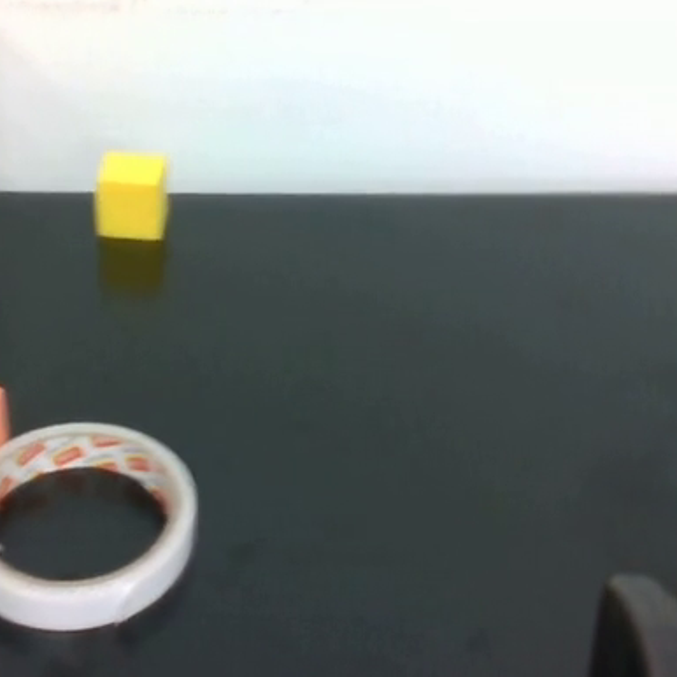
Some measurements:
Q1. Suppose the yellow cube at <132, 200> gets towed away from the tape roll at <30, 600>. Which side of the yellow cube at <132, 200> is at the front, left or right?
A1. right

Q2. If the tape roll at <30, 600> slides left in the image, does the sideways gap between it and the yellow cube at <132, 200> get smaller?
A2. no

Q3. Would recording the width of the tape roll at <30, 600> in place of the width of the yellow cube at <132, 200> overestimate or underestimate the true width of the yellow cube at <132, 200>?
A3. overestimate

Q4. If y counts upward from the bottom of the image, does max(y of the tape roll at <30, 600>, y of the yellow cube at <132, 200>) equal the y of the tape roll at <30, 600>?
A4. no

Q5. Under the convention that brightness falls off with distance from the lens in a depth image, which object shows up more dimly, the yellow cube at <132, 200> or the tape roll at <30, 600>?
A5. the yellow cube

